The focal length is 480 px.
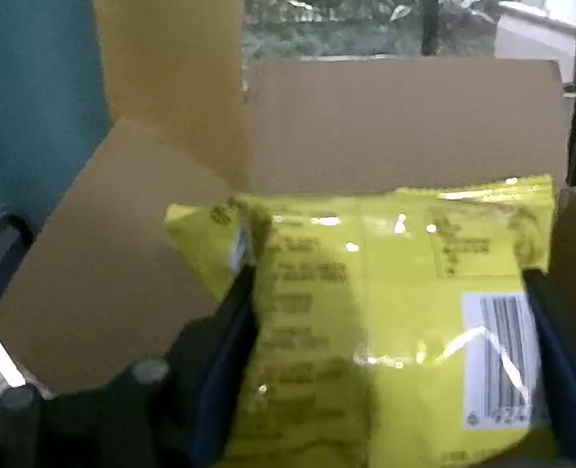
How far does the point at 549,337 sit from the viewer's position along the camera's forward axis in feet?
0.27

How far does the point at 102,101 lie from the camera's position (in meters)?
0.25

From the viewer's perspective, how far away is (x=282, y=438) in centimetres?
8.7

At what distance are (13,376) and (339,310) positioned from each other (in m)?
0.27

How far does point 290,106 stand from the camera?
0.34 meters

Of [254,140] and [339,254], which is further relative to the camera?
[254,140]

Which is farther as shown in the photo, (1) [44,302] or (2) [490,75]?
(2) [490,75]

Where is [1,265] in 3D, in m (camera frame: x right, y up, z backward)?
(-0.190, -0.027, -0.278)

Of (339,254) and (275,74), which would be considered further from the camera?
(275,74)

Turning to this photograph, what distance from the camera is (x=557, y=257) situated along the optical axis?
0.38 metres

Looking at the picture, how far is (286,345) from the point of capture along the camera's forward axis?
0.09 meters

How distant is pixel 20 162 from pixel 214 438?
0.23 m

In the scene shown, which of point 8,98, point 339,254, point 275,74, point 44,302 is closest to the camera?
point 339,254

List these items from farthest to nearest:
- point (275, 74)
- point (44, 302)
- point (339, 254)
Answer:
point (275, 74) → point (44, 302) → point (339, 254)

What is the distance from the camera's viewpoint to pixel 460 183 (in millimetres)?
355

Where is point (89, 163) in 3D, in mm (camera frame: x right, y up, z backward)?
(-101, 31, -227)

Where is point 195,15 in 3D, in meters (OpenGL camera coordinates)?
(-0.056, 0.118, -0.245)

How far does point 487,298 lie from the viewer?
0.09 m

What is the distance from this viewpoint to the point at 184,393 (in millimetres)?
81

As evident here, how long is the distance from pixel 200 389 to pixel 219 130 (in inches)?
9.51

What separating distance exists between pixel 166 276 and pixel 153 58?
12.7 cm

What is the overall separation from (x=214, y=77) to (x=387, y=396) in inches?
9.21

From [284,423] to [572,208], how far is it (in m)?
0.36
